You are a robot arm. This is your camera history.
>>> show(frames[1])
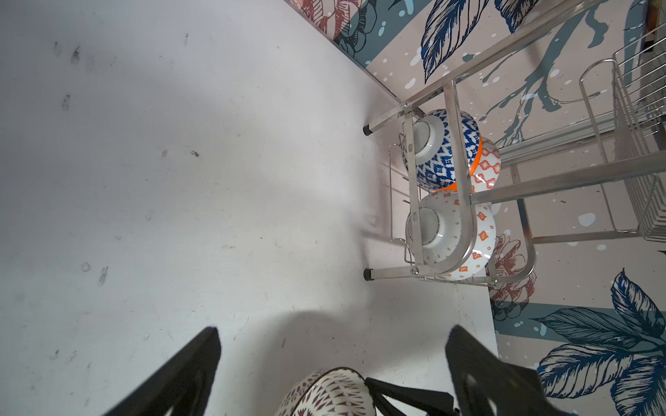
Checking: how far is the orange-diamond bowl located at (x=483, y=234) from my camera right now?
27.0 cm
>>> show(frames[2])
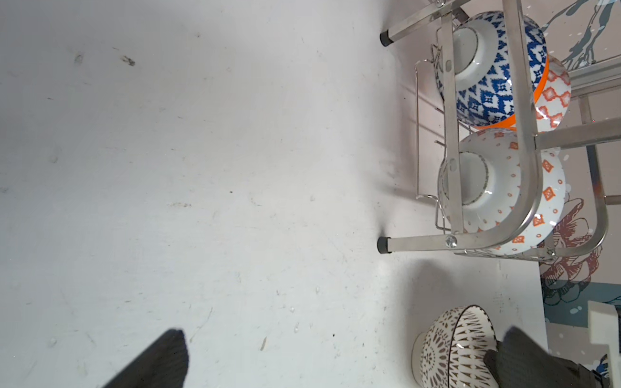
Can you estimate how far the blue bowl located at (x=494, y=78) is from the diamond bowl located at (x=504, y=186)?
10.0 cm
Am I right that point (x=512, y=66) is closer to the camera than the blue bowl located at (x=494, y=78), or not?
Yes
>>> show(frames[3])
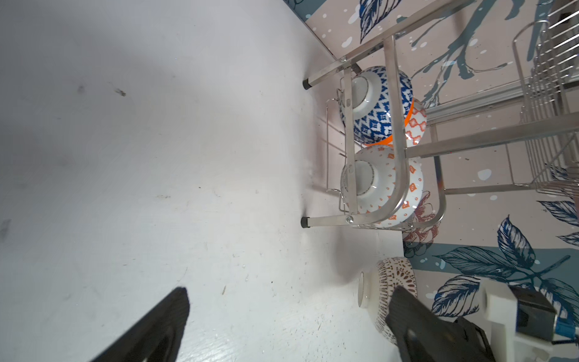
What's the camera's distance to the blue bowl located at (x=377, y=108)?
29.3 cm
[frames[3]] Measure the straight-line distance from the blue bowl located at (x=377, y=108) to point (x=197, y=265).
28.8 cm
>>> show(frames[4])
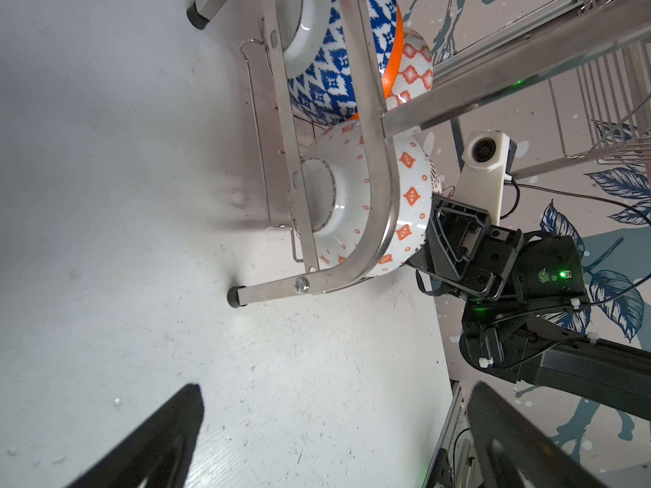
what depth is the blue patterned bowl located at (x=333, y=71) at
19.1 cm
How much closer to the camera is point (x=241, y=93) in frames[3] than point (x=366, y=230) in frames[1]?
9.8 cm
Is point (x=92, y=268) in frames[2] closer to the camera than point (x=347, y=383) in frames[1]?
Yes
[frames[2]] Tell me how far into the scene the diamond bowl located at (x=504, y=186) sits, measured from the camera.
25.3 cm
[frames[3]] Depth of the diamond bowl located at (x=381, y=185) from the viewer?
26.3 cm
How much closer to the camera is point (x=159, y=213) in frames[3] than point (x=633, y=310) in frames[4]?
32.7 cm
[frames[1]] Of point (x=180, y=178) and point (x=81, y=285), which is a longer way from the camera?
Point (x=180, y=178)
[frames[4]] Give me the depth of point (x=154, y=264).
18.3 cm
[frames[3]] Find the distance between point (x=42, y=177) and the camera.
13.2 cm
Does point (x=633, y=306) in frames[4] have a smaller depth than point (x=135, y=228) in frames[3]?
No
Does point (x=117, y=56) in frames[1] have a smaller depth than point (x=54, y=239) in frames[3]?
No
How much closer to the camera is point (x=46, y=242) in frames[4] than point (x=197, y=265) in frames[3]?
5.3 cm
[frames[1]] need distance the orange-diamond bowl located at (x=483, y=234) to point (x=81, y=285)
35.9 cm
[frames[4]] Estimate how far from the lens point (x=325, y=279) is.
16.2 cm
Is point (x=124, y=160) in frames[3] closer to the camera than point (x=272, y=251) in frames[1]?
Yes
